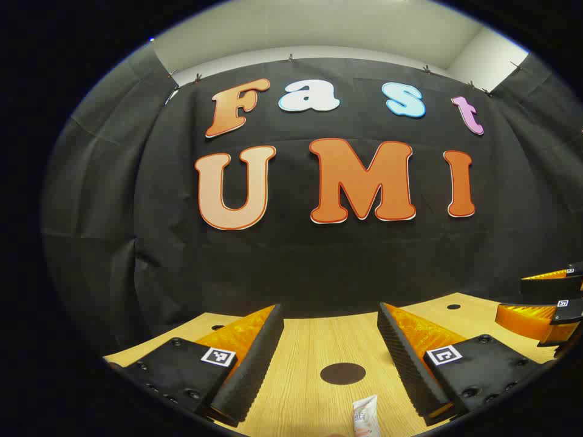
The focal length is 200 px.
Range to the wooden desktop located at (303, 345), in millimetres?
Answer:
372 millimetres.
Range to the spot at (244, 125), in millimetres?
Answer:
649 millimetres.
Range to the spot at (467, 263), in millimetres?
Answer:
482 millimetres.
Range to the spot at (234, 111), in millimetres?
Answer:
670 millimetres.
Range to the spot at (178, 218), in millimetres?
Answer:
642 millimetres.
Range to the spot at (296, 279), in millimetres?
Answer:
568 millimetres.
